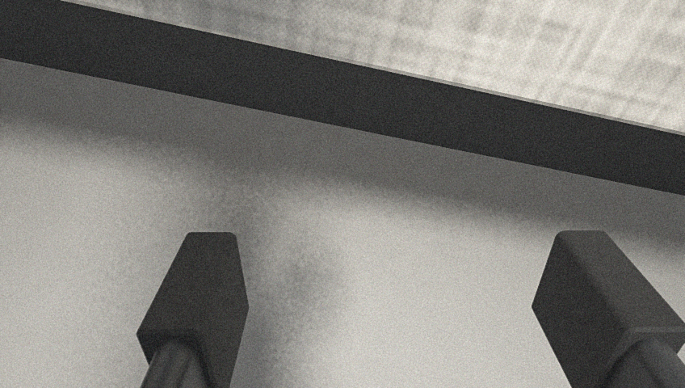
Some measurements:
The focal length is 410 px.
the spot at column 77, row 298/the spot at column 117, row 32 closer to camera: The spot at column 77, row 298.
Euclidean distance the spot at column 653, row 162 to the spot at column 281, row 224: 82.6 cm.
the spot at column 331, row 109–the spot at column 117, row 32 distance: 42.1 cm.
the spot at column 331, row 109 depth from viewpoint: 84.2 cm.
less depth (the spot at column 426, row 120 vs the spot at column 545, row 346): The spot at column 545, row 346.
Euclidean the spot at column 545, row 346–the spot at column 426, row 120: 48.9 cm.
